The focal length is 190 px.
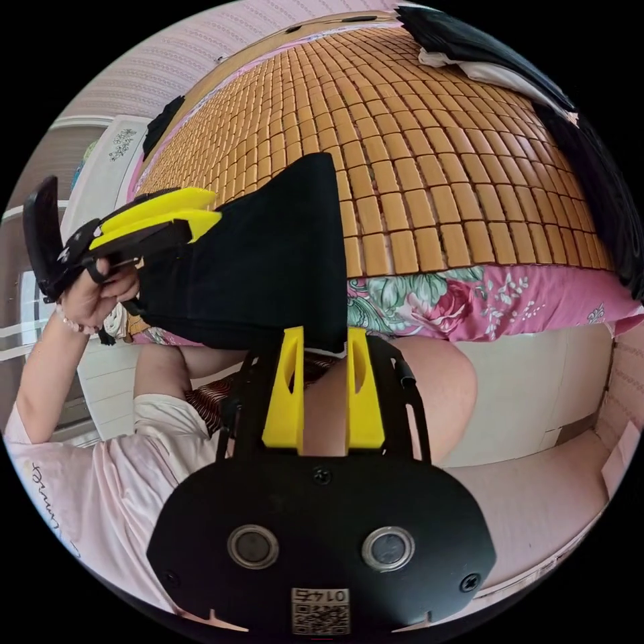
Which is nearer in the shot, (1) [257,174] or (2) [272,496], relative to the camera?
(2) [272,496]

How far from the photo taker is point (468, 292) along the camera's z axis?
0.127 meters

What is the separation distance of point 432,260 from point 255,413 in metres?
0.160

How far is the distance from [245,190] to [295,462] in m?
0.289

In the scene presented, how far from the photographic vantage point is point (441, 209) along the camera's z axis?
12.0 centimetres

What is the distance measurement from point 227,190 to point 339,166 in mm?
179

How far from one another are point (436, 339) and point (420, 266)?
73 millimetres

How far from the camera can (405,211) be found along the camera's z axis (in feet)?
0.439

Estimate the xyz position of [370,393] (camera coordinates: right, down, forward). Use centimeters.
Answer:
(2.0, 2.7, 7.6)

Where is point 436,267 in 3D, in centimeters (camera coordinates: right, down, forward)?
(9.2, -5.0, 13.2)

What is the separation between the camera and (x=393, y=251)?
0.473 feet

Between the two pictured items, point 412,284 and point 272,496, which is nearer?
point 272,496

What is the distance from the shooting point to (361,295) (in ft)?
0.541

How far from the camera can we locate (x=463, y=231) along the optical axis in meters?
0.116

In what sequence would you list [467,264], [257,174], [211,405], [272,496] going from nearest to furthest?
[272,496]
[467,264]
[257,174]
[211,405]

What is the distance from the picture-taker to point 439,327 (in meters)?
0.155

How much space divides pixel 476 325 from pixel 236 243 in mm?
274

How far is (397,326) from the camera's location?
0.167 meters

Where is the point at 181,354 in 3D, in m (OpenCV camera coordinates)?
(-0.415, 0.073, 0.459)

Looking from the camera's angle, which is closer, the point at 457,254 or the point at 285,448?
the point at 285,448

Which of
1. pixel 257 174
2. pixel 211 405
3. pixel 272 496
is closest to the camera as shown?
pixel 272 496

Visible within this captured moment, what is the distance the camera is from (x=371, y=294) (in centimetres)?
16.0

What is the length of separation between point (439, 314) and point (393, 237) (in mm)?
77
